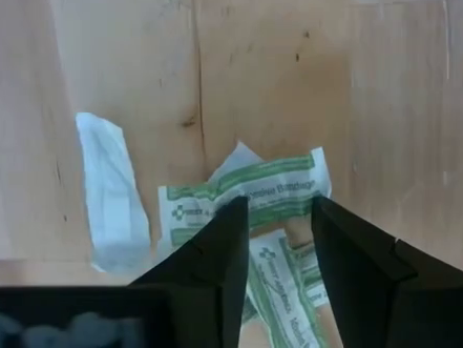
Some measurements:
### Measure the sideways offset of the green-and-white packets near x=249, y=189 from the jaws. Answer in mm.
Approximately 13 mm left.

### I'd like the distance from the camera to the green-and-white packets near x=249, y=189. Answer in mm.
It's about 106 mm away.

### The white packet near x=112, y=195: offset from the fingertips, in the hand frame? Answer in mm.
59 mm left, 4 mm up and 6 mm forward, relative to the hand.

